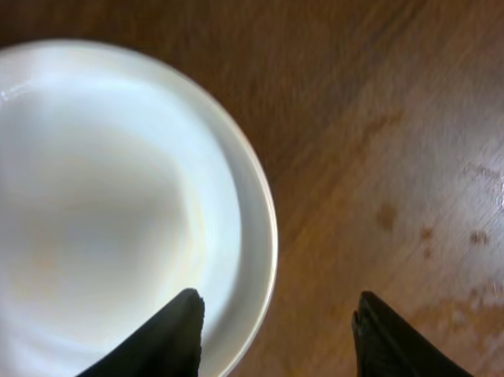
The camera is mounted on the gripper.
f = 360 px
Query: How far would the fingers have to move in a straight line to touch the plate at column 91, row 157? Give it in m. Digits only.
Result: 0.145
